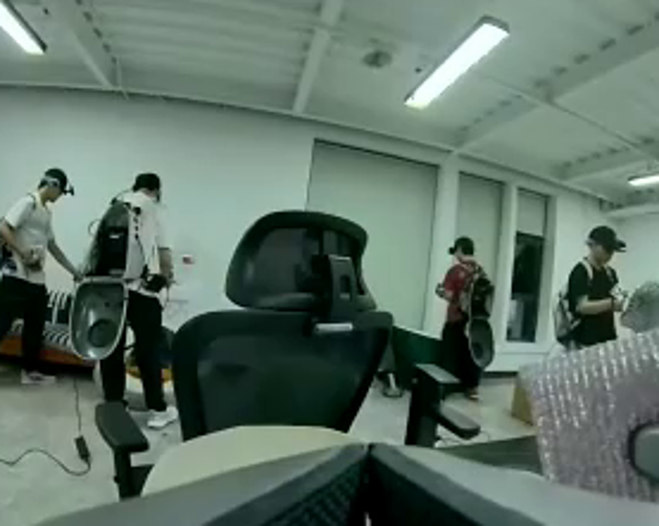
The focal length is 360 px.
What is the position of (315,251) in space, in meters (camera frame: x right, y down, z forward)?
(-0.027, -0.022, 0.672)

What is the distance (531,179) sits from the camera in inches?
168.57

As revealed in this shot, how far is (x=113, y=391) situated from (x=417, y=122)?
12.296 ft

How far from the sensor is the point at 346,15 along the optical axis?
2.207 metres

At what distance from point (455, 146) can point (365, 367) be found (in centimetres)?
365.4

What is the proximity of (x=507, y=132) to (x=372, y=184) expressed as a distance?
1625mm

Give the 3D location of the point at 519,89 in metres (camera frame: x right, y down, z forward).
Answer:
(1.568, -1.480, 2.588)

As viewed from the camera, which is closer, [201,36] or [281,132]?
[201,36]

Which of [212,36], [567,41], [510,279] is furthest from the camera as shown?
[510,279]

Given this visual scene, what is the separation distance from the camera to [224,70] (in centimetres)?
310.1

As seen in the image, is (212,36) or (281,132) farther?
(281,132)

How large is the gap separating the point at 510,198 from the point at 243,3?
3704mm

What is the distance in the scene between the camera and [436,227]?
159.23 inches

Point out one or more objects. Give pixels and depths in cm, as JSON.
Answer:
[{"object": "black office chair", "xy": [284, 334], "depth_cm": 61.0}]

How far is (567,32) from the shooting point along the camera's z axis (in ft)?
6.130

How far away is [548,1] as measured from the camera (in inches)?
65.65

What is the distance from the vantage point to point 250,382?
24.13 inches

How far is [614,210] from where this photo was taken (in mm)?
4327
